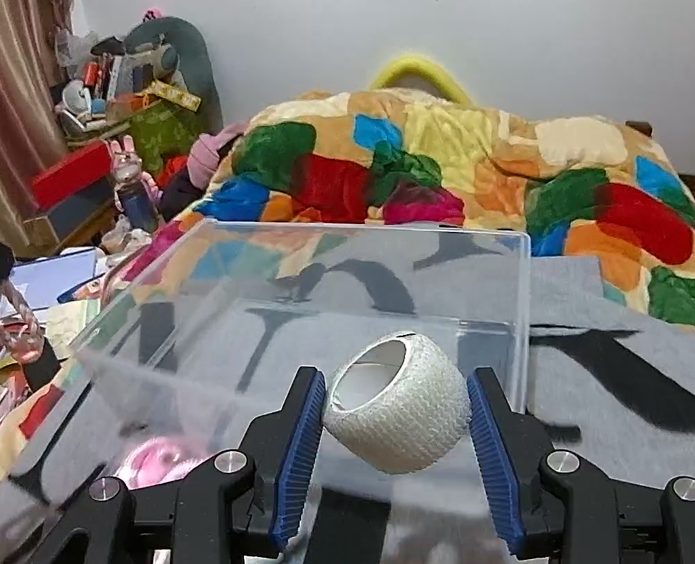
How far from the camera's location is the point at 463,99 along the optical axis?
1.508 metres

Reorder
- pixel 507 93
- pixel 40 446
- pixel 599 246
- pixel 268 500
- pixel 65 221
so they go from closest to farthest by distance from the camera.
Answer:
pixel 268 500, pixel 40 446, pixel 599 246, pixel 65 221, pixel 507 93

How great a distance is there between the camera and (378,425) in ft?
0.339

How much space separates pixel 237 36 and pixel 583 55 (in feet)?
4.595

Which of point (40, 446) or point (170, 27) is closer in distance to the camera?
point (40, 446)

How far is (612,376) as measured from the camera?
0.233 metres

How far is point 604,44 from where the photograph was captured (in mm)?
1200

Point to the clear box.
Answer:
[331,301]

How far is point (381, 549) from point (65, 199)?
1.279 meters

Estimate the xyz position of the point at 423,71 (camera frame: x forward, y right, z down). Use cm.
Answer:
(147.9, 27.4, -80.1)

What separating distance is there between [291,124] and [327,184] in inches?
5.44

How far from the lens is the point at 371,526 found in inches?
7.58

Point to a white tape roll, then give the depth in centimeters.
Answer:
(401, 412), 10.3 centimeters

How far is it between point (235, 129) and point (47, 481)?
0.993 m

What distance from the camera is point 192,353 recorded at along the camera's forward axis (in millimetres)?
324

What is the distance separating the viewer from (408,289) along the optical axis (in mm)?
304

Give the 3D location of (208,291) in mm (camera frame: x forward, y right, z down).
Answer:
(354, -119, 8)

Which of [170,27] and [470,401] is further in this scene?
[170,27]

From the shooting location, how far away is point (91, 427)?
0.896ft

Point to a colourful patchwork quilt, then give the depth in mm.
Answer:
[470, 175], 752 mm
